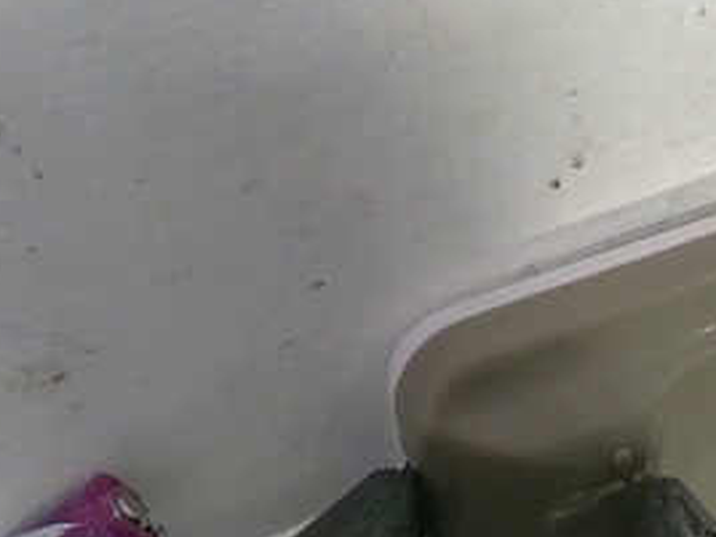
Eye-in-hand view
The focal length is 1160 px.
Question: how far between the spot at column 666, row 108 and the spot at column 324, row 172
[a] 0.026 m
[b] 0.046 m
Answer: [b]

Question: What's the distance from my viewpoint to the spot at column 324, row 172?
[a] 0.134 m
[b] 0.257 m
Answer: [a]

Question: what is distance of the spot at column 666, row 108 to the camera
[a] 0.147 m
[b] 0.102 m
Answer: [a]

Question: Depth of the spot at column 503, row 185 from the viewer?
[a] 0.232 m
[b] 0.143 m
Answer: [b]

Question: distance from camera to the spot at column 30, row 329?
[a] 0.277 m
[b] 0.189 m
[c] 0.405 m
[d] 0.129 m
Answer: [d]

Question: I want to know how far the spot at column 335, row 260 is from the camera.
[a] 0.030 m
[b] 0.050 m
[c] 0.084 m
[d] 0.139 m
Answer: [d]

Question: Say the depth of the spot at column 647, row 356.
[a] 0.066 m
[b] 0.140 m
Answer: [b]

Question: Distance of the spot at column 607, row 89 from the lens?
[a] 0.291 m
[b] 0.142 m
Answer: [b]

